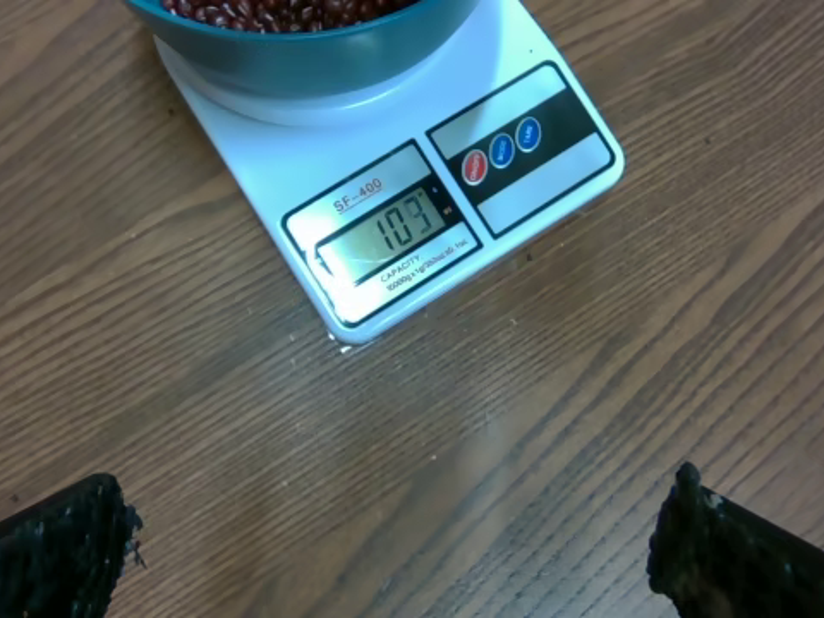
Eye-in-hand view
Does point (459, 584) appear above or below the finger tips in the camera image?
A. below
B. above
A. below
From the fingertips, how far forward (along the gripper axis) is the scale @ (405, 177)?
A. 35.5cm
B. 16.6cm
B. 16.6cm
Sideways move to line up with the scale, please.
0.2cm right
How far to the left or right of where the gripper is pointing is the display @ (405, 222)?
0.2cm right
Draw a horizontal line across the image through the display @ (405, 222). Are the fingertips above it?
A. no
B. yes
A. no
